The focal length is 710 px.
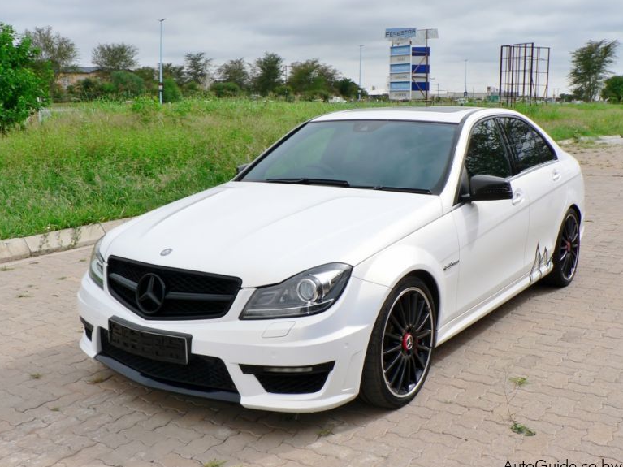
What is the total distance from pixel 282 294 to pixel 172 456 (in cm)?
94

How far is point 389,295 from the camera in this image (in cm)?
364

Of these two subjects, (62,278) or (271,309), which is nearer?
(271,309)

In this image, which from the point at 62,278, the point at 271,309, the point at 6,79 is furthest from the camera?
the point at 6,79

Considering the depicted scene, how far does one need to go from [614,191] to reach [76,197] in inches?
355

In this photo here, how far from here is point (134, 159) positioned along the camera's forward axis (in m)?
11.1

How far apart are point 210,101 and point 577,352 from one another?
20.0m

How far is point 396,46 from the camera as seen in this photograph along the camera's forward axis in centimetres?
7398

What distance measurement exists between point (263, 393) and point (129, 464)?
0.71 metres

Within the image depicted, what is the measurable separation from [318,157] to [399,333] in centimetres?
171

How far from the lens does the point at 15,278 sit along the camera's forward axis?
689 centimetres

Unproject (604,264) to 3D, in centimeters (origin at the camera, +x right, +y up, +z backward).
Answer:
(295, -31, -719)

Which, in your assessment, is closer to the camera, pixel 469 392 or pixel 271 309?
pixel 271 309

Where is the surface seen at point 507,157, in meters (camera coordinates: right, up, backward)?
(1.46, 0.56, -5.33)

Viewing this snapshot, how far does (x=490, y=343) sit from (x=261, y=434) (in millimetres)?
2034

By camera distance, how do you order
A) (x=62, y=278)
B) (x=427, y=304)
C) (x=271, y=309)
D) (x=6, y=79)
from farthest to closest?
1. (x=6, y=79)
2. (x=62, y=278)
3. (x=427, y=304)
4. (x=271, y=309)

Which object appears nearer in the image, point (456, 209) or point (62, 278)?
point (456, 209)

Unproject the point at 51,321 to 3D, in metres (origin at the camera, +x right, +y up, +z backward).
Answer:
(-2.04, -0.69, -5.58)

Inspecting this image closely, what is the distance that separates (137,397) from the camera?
4.13 m

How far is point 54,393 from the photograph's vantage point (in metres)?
4.23

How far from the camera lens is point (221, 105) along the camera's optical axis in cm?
2265

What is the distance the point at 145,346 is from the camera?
3.62 metres

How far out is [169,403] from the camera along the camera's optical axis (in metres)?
4.03
